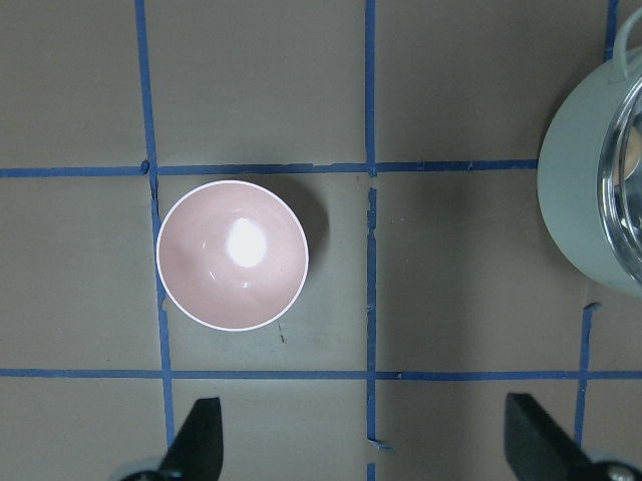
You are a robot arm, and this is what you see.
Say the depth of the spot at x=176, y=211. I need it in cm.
45.1 centimetres
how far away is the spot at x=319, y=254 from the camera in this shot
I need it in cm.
51.8 centimetres
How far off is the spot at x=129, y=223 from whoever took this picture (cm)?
52.2 centimetres
